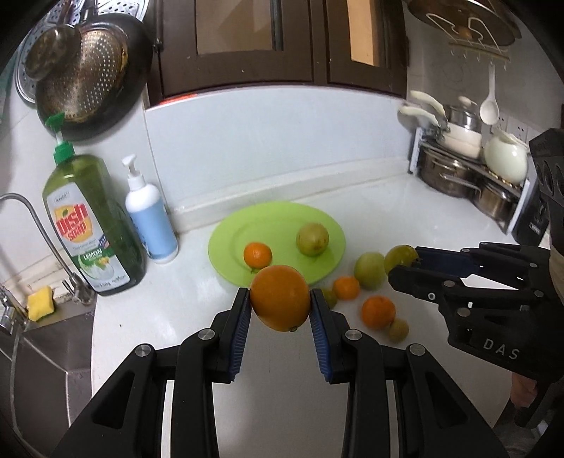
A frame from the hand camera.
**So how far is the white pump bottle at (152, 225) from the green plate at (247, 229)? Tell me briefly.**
Around 17 cm.

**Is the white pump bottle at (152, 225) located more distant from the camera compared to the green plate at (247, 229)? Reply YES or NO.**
NO.

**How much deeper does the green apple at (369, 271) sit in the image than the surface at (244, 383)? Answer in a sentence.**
My estimate is 7 cm.

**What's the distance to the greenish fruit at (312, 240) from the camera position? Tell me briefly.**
31 cm or so.

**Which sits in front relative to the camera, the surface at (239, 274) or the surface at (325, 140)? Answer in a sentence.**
The nearer one is the surface at (239, 274).

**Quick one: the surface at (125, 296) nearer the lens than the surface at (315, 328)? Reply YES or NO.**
NO.

